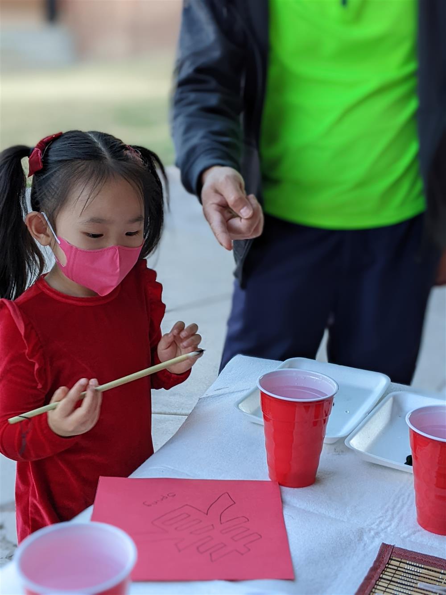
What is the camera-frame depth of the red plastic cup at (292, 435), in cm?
85.4
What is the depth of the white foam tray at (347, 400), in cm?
114.0
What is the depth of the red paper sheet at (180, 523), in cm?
77.2
